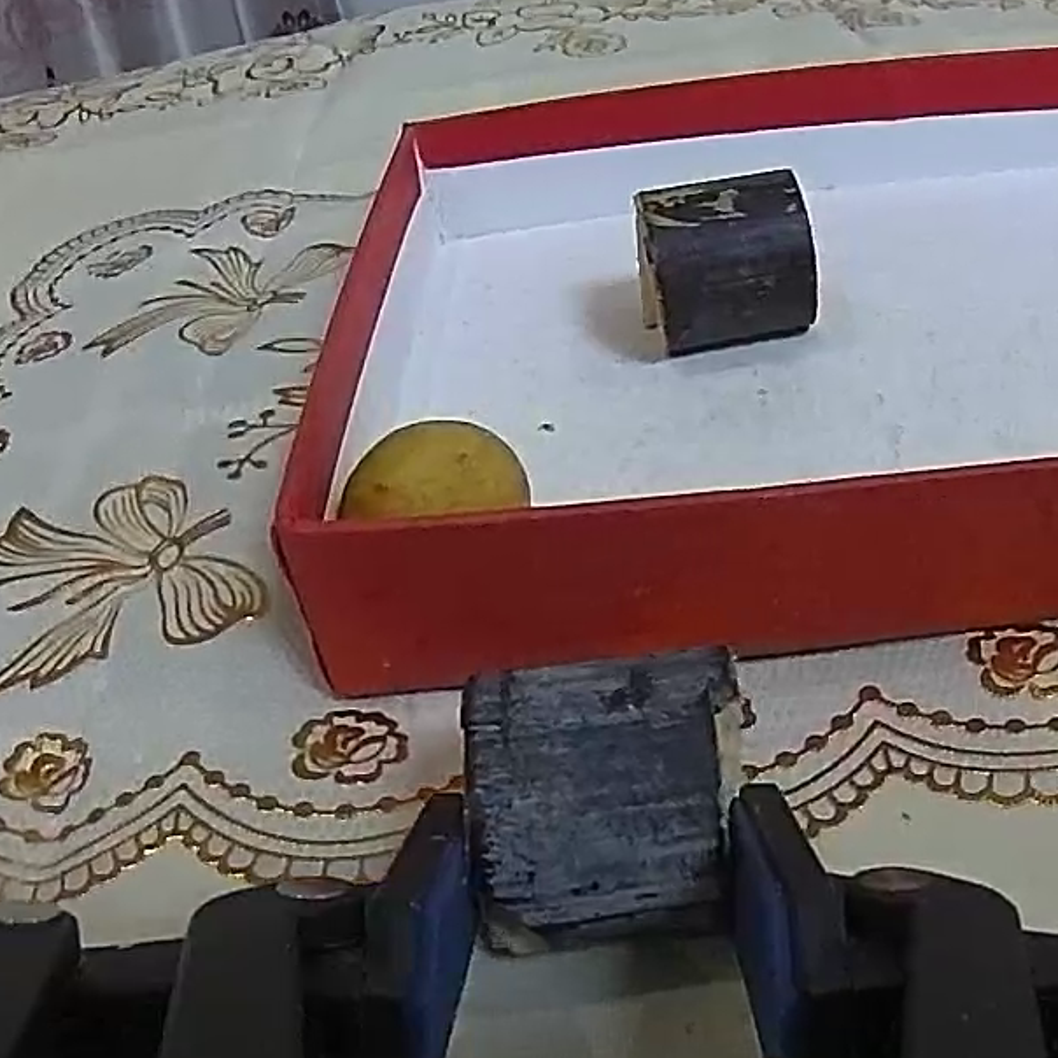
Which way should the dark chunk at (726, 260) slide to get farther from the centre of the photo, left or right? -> right
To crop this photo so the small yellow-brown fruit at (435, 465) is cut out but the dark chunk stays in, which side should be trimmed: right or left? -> left
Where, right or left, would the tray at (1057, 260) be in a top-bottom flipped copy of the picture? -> right
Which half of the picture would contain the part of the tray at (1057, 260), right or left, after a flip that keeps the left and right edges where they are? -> right
